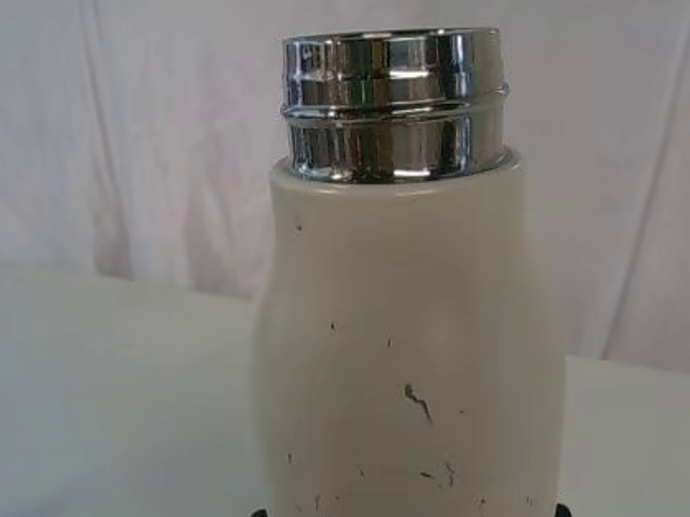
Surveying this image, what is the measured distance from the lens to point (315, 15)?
0.538 meters

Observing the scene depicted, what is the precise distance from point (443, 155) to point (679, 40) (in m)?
0.391

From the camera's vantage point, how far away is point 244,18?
0.568m

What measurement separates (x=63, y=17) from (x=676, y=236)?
0.583 metres

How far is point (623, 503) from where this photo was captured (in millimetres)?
325

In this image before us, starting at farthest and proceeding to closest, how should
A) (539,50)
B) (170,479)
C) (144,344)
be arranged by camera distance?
1. (144,344)
2. (539,50)
3. (170,479)

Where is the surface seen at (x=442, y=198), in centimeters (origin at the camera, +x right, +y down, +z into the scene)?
(1.6, -1.0, 10.9)

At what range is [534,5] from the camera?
1.496 feet

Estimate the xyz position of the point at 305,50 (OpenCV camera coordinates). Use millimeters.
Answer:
(-6, -35, 113)

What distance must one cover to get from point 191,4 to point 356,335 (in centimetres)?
54.2

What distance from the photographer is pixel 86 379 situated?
0.486 meters

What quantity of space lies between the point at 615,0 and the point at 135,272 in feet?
1.749

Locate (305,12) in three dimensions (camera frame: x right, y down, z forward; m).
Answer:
(-0.031, -0.196, 0.541)

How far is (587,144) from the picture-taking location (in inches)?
18.27

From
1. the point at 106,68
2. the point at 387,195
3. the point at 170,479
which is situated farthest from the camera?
the point at 106,68

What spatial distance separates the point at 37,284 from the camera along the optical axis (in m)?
0.687

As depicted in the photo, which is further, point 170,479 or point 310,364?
point 170,479

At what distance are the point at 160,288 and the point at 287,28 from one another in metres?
0.280

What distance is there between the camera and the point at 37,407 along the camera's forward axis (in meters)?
0.453

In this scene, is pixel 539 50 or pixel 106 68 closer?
pixel 539 50

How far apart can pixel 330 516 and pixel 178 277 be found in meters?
0.592

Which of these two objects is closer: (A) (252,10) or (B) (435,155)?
(B) (435,155)

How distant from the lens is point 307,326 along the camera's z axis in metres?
0.120
